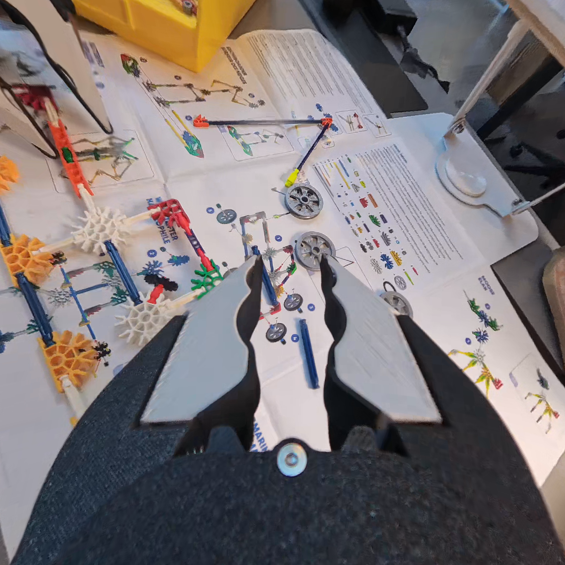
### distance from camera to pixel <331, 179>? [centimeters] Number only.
29.4

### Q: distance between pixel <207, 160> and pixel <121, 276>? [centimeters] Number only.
13.5

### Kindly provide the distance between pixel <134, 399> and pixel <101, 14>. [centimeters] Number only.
36.0

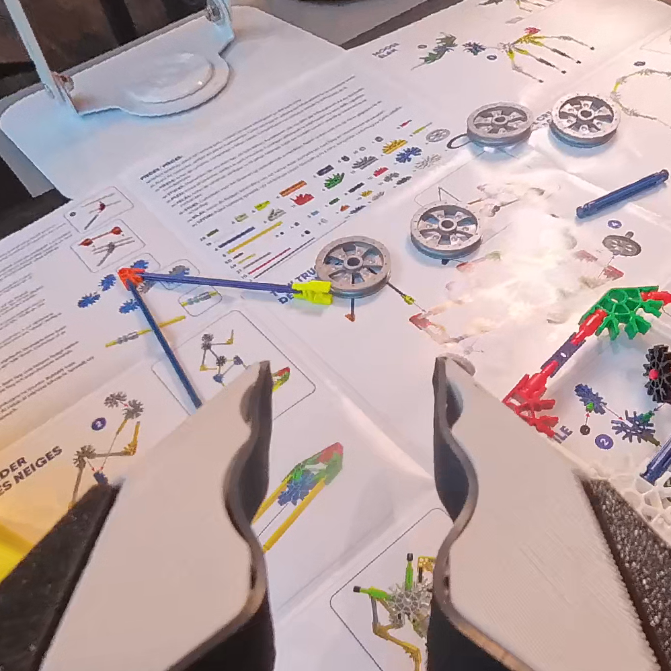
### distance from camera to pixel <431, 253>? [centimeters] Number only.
28.7

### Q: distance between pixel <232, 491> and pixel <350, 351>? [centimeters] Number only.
16.6

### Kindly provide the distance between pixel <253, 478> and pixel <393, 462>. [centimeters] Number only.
12.6

